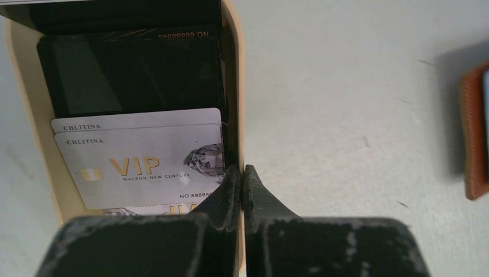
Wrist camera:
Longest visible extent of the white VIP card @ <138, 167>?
92 mm

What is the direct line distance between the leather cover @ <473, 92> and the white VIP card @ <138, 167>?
219 mm

